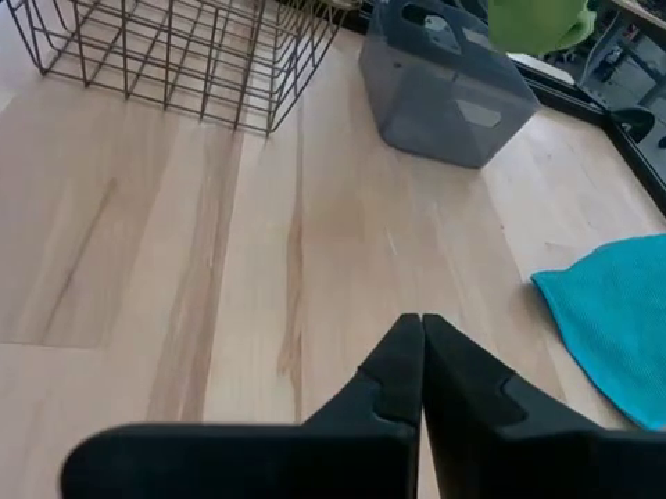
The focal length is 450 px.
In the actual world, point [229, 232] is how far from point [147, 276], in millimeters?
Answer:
58 mm.
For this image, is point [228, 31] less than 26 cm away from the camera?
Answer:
No.
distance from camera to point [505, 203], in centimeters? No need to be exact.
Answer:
43 cm.
